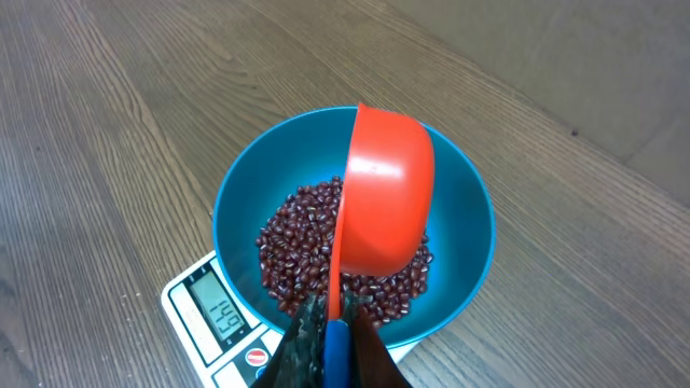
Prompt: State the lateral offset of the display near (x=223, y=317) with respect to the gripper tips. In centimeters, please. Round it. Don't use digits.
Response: Nine centimetres to the left

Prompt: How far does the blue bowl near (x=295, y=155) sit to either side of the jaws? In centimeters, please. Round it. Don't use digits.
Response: Four centimetres to the left

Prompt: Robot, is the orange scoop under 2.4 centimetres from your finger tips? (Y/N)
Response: N

